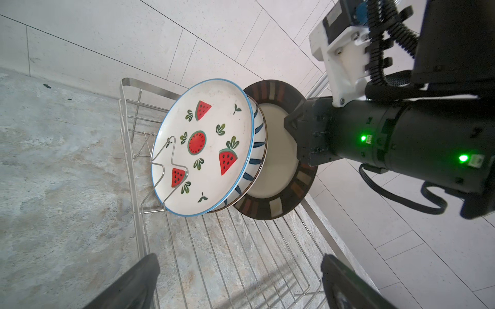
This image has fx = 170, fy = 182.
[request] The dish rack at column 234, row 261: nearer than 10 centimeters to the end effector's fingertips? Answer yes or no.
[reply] No.
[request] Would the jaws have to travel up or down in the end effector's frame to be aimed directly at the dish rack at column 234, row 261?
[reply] Down.
